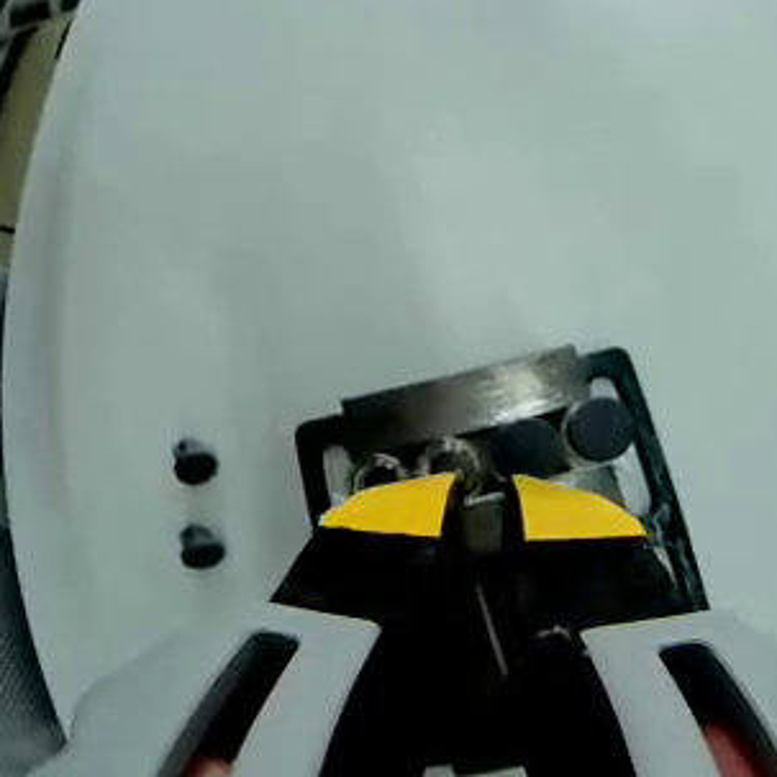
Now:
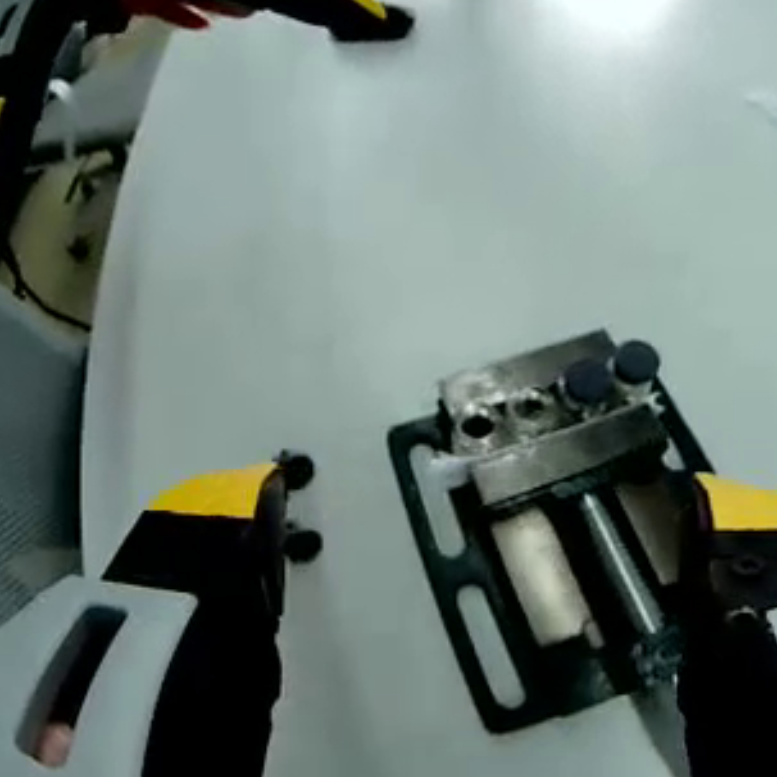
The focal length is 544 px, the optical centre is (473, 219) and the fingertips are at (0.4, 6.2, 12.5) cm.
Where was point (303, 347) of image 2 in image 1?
[238, 316]
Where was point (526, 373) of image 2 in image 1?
[457, 409]
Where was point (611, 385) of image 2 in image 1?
[562, 460]
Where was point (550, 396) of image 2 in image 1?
[475, 458]
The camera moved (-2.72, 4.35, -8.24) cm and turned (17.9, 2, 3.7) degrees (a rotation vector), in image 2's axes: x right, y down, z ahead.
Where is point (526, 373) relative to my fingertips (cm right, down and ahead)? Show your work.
In image 1: (457, 409)
Lens distortion: small
Without the rotation = (457, 409) rotated by (-17.9, -2, -3.7) degrees = (454, 633)
Parallax in y = 633 − 373 = 260 px
Pixels from centre = 633 − 219 = 414 px
Depth = (focal length × move down − pixels from centre × move ahead) / parallax = (544 × 4.35 − 414 × (-8.24)) / 260 = (2366.4 − (-3411.36)) / 260 = 5777.76 / 260 = 22.2 cm
Right of the camera ≈ 2.3 cm
Down from the camera ≈ 6.4 cm
From the fingertips = (right, down, depth) − fingertips = (2.3, 6.4, 22.2) − (0.4, 6.2, 12.5) = (1.9, 0.2, 9.7) cm
Would closing now pinch that exact spot? no
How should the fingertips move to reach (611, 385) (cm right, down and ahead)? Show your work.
In image 1: (562, 460)
Lens distortion: noticeable, but triangulation still works here
Without the rotation = (562, 460) rotated by (-17.9, -2, -3.7) degrees = (585, 695)
Parallax in y = 695 − 385 = 310 px
Pixels from centre = 695 − 219 = 476 px
Depth = (focal length × move down − pixels from centre × move ahead) / parallax = (544 × 4.35 − 476 × (-8.24)) / 310 = (2366.4 − (-3922.24)) / 310 = 6288.64 / 310 = 20.3 cm
Right of the camera ≈ 5.5 cm
Down from the camera ≈ 6.5 cm
From the fingertips = (right, down, depth) − fingertips = (5.5, 6.5, 20.3) − (0.4, 6.2, 12.5) = (5.1, 0.3, 7.8) cm
Would closing now pinch that exact spot? no
